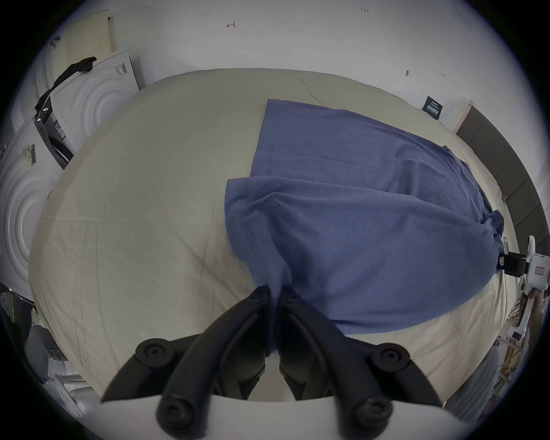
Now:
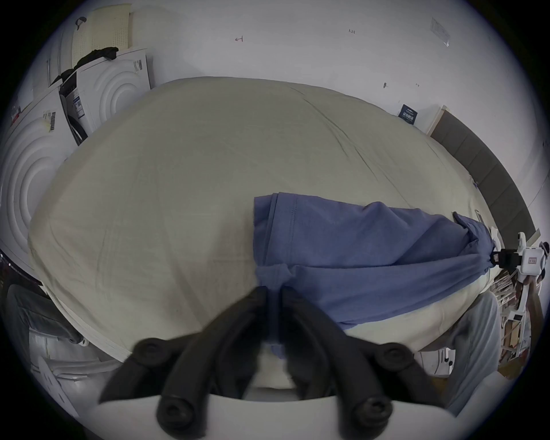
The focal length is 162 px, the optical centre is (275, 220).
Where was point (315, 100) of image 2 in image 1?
[323, 92]
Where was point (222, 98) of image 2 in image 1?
[193, 103]
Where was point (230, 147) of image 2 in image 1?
[165, 218]
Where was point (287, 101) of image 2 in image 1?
[281, 97]
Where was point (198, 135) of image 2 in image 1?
[137, 186]
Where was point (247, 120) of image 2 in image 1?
[207, 145]
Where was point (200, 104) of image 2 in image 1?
[163, 119]
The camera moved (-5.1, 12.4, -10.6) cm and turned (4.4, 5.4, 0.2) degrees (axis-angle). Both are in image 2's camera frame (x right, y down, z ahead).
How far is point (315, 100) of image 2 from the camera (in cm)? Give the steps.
In image 1: (323, 92)
Lens distortion: too large to triangulate
Depth ~ 46.7 cm
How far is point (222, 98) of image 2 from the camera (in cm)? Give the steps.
In image 1: (193, 103)
Lens distortion: too large to triangulate
Depth ~ 37.7 cm
